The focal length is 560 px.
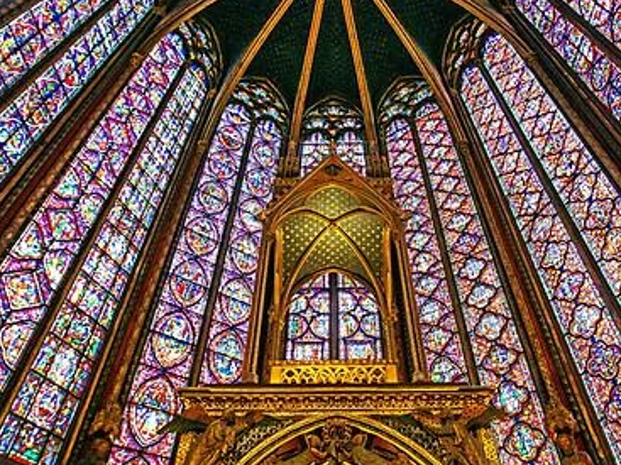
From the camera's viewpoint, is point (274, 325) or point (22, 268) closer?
point (274, 325)

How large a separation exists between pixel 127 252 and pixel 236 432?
225 inches

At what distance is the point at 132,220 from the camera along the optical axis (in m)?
9.73

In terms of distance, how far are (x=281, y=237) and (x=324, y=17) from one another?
8.79 m

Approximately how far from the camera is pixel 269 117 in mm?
13974

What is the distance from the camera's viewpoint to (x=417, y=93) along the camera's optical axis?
45.8 ft

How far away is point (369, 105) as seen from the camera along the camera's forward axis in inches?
492

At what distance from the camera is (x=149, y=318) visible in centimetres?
903

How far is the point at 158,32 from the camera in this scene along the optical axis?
1078cm

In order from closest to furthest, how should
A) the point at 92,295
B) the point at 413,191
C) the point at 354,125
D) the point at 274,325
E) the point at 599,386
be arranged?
the point at 274,325
the point at 599,386
the point at 92,295
the point at 413,191
the point at 354,125

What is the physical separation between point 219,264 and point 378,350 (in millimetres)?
3385

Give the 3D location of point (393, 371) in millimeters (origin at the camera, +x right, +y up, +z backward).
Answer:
(779, -1299, -5170)

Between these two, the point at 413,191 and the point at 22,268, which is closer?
the point at 22,268

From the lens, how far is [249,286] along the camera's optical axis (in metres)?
10.6

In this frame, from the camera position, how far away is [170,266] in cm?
985

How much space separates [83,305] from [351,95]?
878 cm

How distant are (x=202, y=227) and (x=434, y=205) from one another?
458 centimetres

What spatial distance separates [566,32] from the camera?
974 centimetres

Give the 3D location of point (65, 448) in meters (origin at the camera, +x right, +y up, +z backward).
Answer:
(-3.06, -2.73, -7.32)

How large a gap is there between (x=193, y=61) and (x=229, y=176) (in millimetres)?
2801

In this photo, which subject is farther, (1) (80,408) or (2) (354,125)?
(2) (354,125)

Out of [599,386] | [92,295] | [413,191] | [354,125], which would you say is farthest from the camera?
[354,125]

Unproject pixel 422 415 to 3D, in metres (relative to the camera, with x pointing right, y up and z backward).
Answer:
(0.90, -1.47, -4.39)
